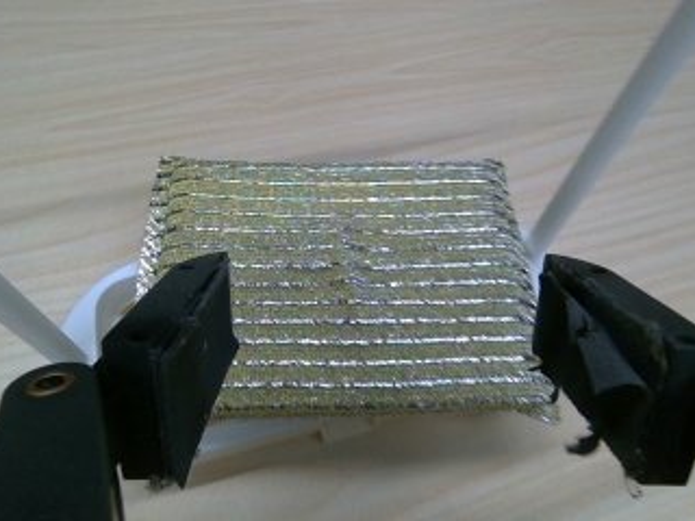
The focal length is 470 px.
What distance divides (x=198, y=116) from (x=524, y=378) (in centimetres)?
19.6

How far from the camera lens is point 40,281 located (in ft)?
0.602

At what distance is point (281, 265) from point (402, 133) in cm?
12.8

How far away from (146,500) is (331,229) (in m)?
0.104

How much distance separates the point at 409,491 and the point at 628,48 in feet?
0.994

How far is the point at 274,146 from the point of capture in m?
0.231

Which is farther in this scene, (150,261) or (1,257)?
(1,257)

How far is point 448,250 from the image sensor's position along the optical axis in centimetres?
15.2

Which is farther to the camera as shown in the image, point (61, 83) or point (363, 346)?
point (61, 83)

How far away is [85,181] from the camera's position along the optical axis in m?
0.211

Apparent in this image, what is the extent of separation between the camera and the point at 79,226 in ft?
0.650

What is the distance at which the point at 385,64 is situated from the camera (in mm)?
273

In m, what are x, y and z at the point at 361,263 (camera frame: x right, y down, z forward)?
(0.004, 0.001, 0.148)

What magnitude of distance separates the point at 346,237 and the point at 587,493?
11.8 cm

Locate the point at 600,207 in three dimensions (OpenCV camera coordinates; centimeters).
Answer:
(12.1, -2.5, 22.5)

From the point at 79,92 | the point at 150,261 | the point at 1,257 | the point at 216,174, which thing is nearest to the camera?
the point at 150,261

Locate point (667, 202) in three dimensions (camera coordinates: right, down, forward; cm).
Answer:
(15.6, -2.8, 23.0)

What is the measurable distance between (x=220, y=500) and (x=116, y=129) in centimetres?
18.0

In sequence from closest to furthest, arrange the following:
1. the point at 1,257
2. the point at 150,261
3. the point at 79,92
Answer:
the point at 150,261, the point at 1,257, the point at 79,92

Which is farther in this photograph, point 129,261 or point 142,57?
point 142,57

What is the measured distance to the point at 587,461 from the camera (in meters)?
0.164

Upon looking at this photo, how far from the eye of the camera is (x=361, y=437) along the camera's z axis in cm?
16.1

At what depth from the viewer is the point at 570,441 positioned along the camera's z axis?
0.167m
